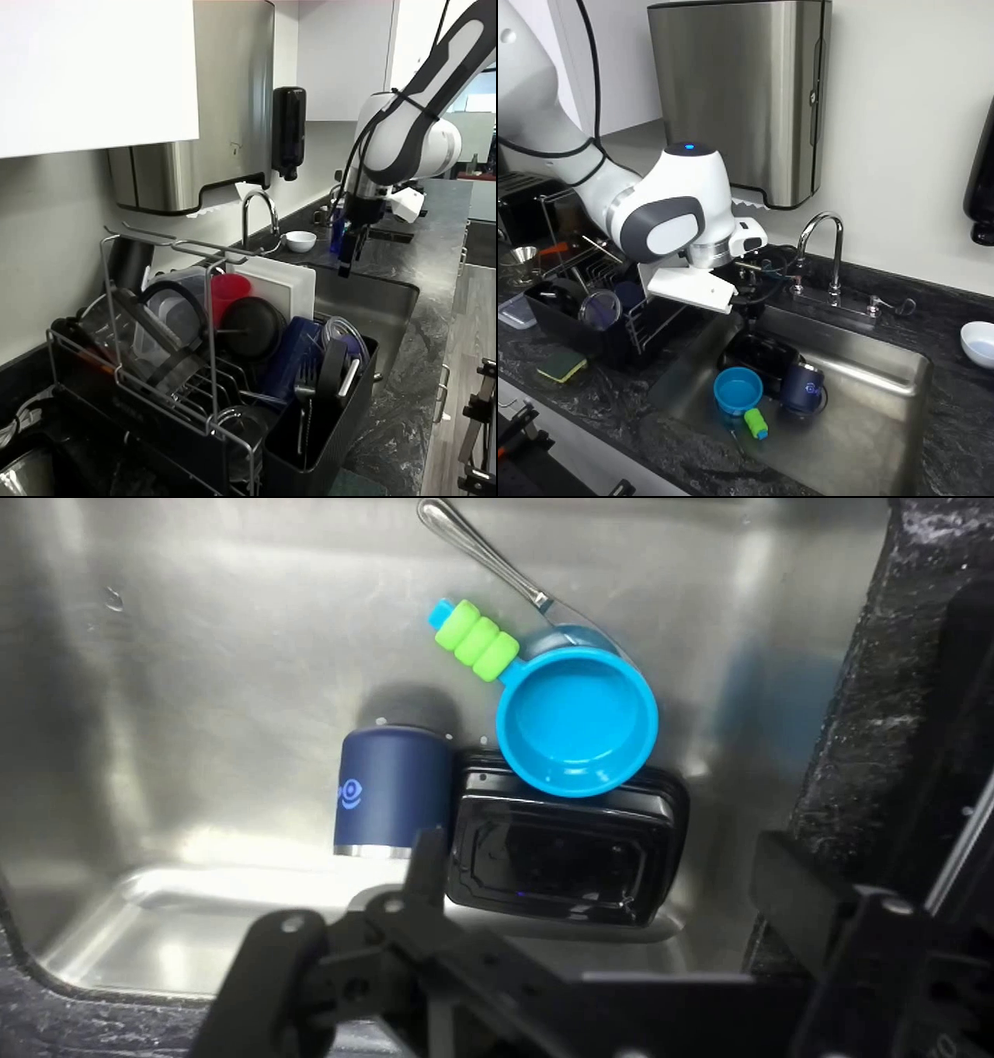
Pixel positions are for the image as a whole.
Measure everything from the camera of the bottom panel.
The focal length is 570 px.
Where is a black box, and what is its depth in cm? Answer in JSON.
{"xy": [569, 856], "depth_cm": 46.3}
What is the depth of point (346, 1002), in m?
0.11
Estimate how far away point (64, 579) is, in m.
0.42
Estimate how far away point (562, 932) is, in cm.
52.9
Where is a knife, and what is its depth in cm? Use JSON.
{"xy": [481, 551], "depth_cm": 40.6}
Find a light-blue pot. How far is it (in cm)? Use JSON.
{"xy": [575, 720], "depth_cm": 46.8}
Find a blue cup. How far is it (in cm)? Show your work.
Pixel: (393, 790)
Edge pixels: (390, 850), (402, 724)
Size in the image = √((402 − 390)² + (850 − 724)²) = 127 px
Actual size ≈ 9.3 cm
Distance from the camera = focal length × actual size ÷ size in the image = 570 × 9.3 ÷ 127 = 41.7 cm
